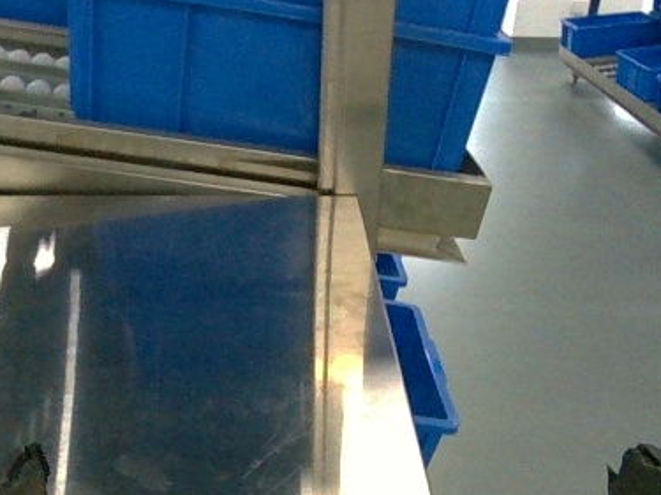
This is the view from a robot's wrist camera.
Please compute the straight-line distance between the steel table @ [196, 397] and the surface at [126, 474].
About 3.1 in

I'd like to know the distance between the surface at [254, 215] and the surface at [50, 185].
About 9.4 in

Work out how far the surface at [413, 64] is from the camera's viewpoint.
About 30.8 in

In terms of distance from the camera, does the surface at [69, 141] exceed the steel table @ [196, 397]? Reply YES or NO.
YES

